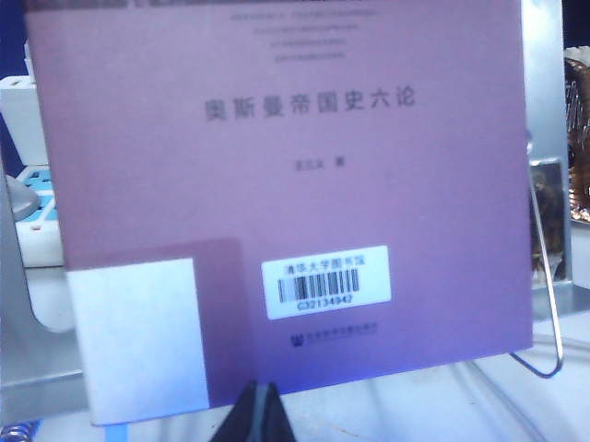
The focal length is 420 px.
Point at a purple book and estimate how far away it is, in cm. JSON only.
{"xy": [277, 183], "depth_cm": 12.3}
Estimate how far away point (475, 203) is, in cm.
13.2
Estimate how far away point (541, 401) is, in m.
0.24
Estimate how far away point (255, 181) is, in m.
0.12
